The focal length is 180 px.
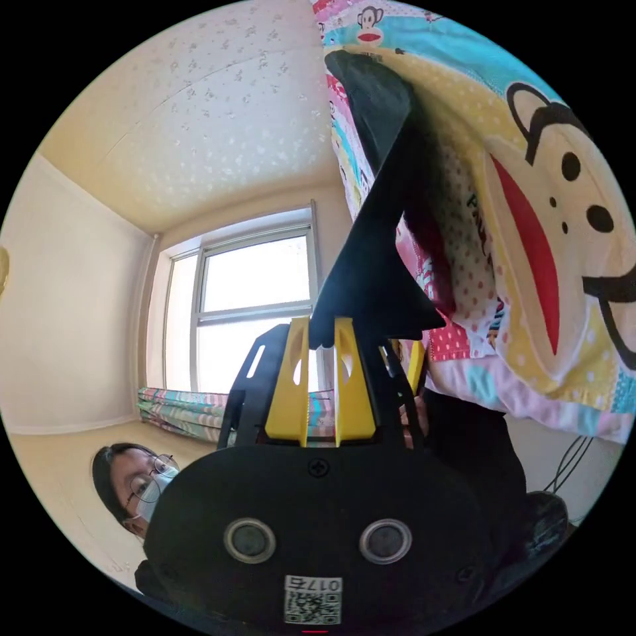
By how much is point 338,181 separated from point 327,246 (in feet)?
2.50

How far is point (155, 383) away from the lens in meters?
1.49

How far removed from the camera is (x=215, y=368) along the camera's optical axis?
152.5 cm

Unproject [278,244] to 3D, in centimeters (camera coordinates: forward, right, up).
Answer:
(168.4, -37.9, 77.2)

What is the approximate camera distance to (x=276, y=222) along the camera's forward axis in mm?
1637

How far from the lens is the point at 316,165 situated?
127.1 centimetres

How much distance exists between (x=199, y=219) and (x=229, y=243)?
1.718 ft

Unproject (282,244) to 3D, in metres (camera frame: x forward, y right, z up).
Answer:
(1.679, -0.338, 0.761)

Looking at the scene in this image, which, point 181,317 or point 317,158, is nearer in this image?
point 317,158

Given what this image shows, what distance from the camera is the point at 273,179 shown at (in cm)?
138.4

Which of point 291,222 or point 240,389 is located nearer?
point 240,389

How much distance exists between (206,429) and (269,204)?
6.552 feet

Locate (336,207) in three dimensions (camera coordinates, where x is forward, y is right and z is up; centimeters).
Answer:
(142.8, 16.9, 101.6)

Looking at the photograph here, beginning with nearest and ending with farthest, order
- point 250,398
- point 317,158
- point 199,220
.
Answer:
point 250,398, point 317,158, point 199,220

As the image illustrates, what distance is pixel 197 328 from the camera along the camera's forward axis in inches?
62.94

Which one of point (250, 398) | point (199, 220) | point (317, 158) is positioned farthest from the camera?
point (199, 220)

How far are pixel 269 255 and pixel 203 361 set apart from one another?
3.930ft

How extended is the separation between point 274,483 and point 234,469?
13mm

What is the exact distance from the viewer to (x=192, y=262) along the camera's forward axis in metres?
1.84

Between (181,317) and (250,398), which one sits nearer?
(250,398)

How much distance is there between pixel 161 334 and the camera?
167.0 centimetres

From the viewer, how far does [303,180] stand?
56.61 inches

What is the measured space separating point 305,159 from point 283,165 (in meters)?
0.20
